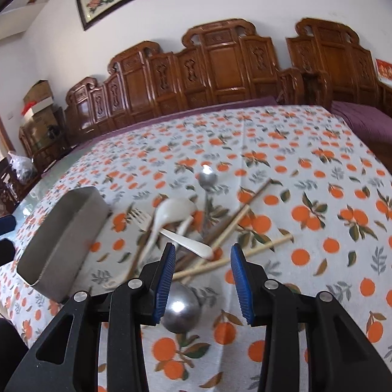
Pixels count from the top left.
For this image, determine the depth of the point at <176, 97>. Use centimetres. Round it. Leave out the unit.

123

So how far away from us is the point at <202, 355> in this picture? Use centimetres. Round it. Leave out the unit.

12

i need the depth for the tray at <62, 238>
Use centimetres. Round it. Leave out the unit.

21

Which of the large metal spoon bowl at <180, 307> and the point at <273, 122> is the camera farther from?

point at <273, 122>

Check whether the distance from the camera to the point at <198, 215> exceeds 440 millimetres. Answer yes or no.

No.

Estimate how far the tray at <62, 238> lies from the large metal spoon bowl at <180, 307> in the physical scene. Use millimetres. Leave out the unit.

188

